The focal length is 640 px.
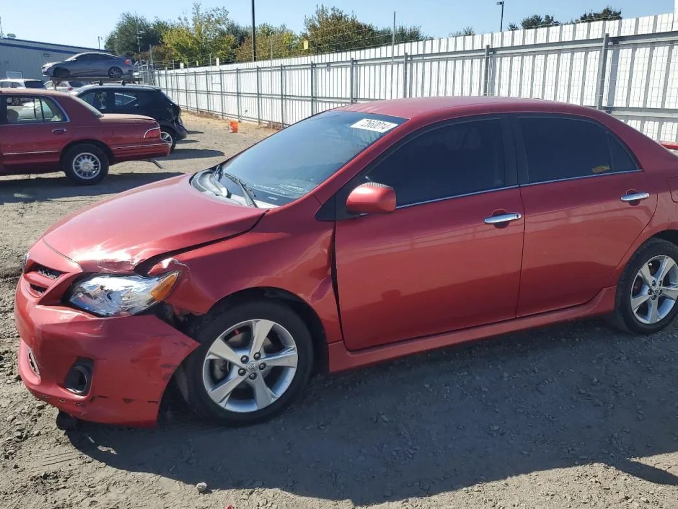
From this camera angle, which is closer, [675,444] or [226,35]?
[675,444]

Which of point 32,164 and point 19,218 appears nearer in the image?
point 19,218

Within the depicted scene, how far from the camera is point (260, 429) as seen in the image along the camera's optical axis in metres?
3.40

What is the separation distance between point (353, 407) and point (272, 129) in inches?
804

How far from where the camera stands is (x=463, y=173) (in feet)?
12.7

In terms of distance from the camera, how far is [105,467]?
10.2 feet

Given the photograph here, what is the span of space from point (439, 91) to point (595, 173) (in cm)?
1042

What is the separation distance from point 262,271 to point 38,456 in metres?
1.42

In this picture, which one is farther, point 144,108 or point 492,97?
point 144,108

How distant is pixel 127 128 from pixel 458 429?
9.55 m

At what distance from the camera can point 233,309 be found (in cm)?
323

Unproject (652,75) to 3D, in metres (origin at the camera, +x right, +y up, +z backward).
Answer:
(4.66, 2.66, -9.42)

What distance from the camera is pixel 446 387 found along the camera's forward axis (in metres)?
3.86

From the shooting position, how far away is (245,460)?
10.3 feet

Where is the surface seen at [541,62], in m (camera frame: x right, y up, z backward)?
(3.54, 3.36, -11.16)

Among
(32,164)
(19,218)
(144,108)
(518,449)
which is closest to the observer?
(518,449)

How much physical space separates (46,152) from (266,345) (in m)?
8.72

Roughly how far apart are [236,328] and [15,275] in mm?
3771

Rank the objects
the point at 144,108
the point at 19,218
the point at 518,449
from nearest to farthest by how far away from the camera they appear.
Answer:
the point at 518,449 < the point at 19,218 < the point at 144,108

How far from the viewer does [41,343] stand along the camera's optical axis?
316 centimetres

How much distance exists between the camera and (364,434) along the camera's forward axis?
3.38 metres

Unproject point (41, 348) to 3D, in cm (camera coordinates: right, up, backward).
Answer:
(-145, -46, -316)

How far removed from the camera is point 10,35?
257 ft
